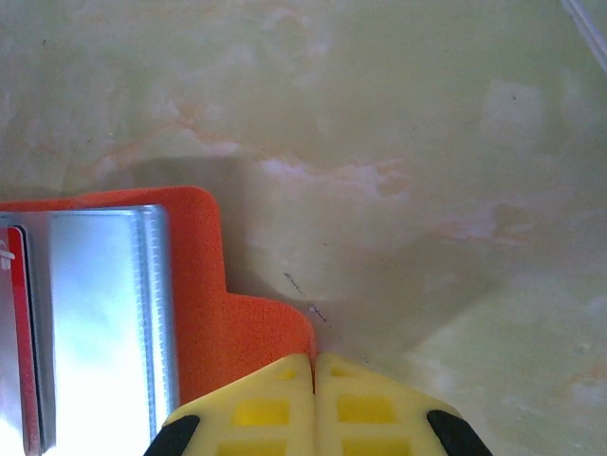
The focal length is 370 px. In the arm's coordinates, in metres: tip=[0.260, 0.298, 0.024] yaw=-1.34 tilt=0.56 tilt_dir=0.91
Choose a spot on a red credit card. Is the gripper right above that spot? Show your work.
Red credit card: pixel (13, 258)
Where the gripper would land: (327, 358)
Gap right in the picture ≈ -0.098 m
Gap up in the picture ≈ 0.029 m
Picture right, in the arm's axes = (cos(yaw), sin(yaw)) = (cos(-1.34), sin(-1.34)) = (0.229, -0.973)
Picture up, in the arm's axes = (-sin(yaw), cos(yaw)) = (0.973, 0.229)
Move = gap right × picture right + gap up × picture up = -0.098 × (0.229, -0.973) + 0.029 × (0.973, 0.229) = (0.006, 0.102) m
Goal = tip + move = (0.260, 0.298) + (0.006, 0.102) = (0.266, 0.400) m
Length of the move = √(0.006² + 0.102²) = 0.102 m
Lined up (within 0.02 m)? 0.102 ≥ 0.02, so no
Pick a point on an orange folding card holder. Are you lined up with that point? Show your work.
Orange folding card holder: pixel (230, 334)
Where the gripper would land: (327, 358)
Gap right in the picture ≈ -0.028 m
Gap up in the picture ≈ 0.006 m
Picture right, in the arm's axes = (cos(yaw), sin(yaw)) = (cos(-1.34), sin(-1.34)) = (0.229, -0.973)
Picture up, in the arm's axes = (-sin(yaw), cos(yaw)) = (0.973, 0.229)
Move = gap right × picture right + gap up × picture up = -0.028 × (0.229, -0.973) + 0.006 × (0.973, 0.229) = (-0.001, 0.029) m
Goal = tip + move = (0.260, 0.298) + (-0.001, 0.029) = (0.259, 0.327) m
Length of the move = √((-0.001)² + 0.029²) = 0.029 m
Lined up (within 0.02 m)? 0.029 ≥ 0.02, so no
